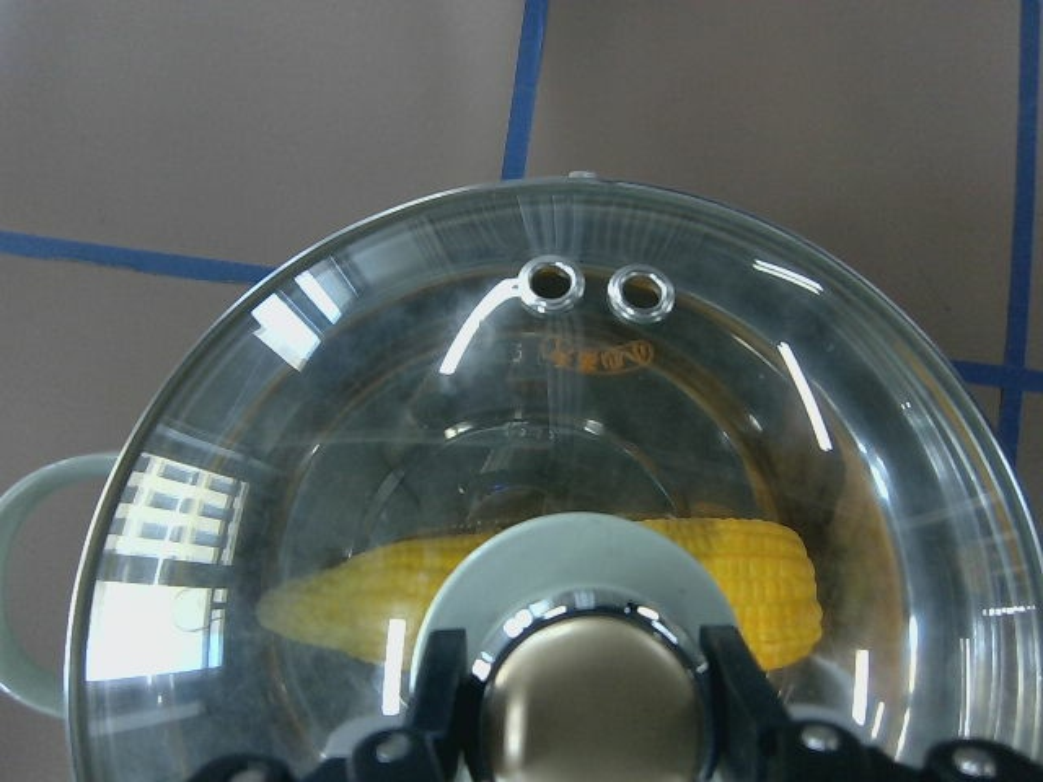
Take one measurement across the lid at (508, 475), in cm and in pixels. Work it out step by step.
Actual size ≈ 22.4 cm
Opposite edges: (110, 486), (1002, 462)
Size in pixels = √((1002 - 110)² + (486 - 462)²) = 892 px
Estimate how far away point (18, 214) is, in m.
0.326
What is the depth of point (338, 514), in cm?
22.5
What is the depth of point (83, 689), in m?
0.184
